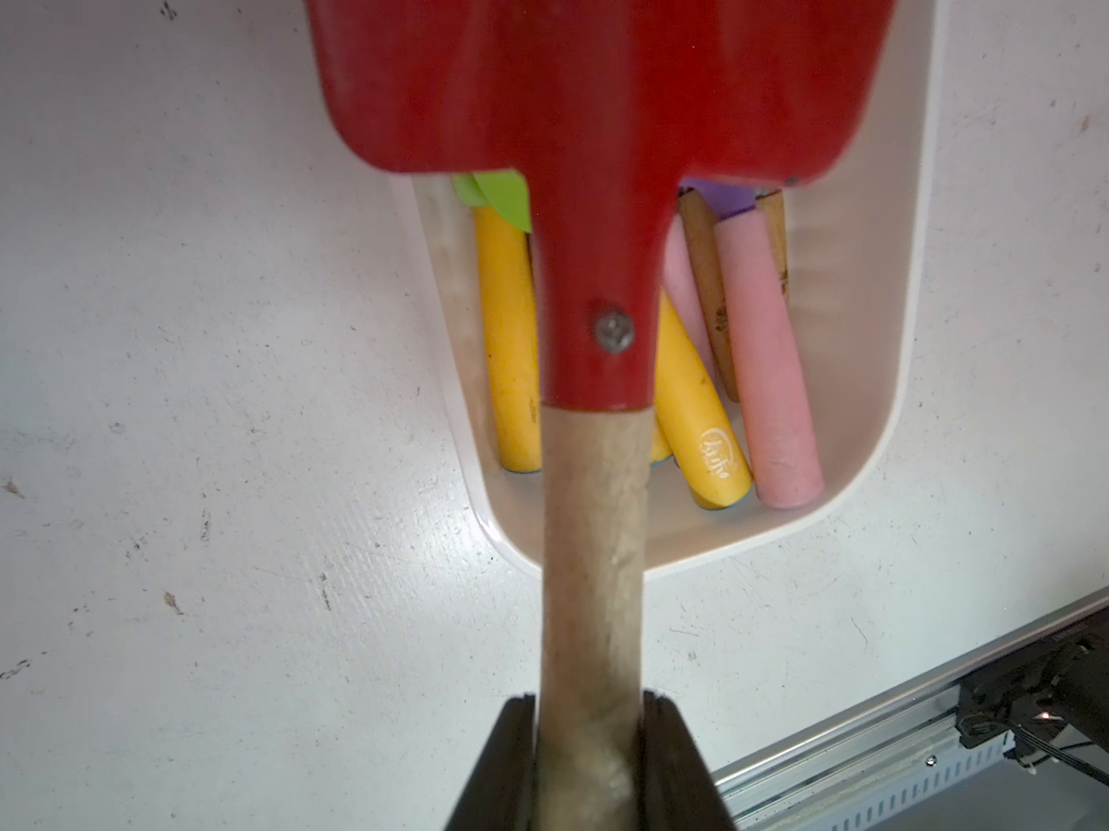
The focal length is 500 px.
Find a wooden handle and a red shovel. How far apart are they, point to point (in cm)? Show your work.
Wooden handle: pixel (578, 682), depth: about 7.7 cm
Red shovel: pixel (613, 98), depth: about 6.3 cm
Offset in the image plane: about 7.5 cm
Depth offset = 7.7 - 6.3 = 1.4 cm
Distance = sqrt(offset in the image plane^2 + depth offset^2) = sqrt(7.5^2 + 1.4^2) = 7.6 cm
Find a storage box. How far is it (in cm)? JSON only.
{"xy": [853, 217], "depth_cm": 18.8}
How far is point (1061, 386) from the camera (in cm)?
31.0
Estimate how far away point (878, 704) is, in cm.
36.7
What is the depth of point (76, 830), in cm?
22.6
